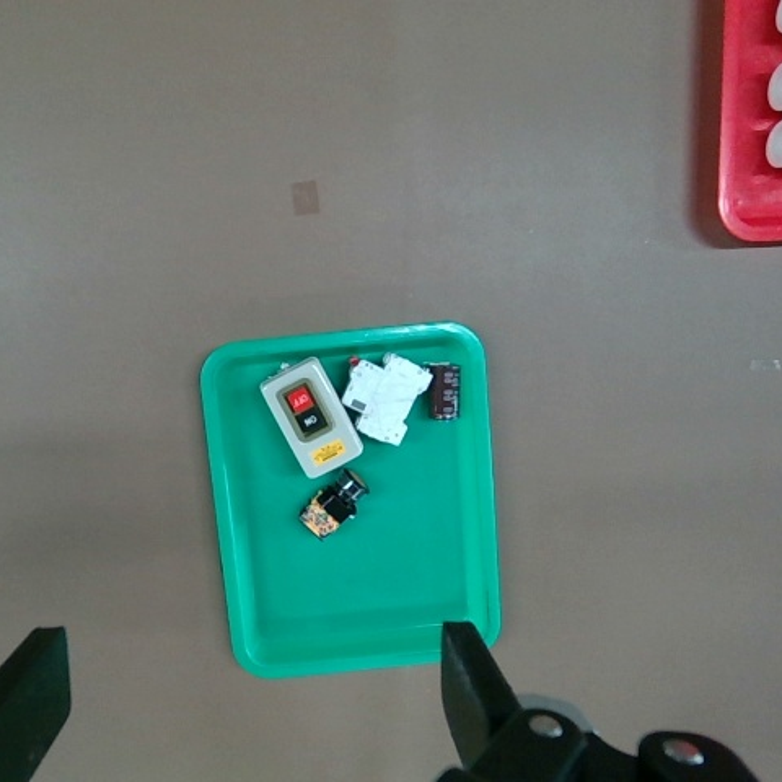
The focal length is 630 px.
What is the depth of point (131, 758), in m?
0.659
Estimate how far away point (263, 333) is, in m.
0.600
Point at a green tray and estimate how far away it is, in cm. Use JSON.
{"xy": [360, 598], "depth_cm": 63.6}
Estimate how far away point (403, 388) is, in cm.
57.7
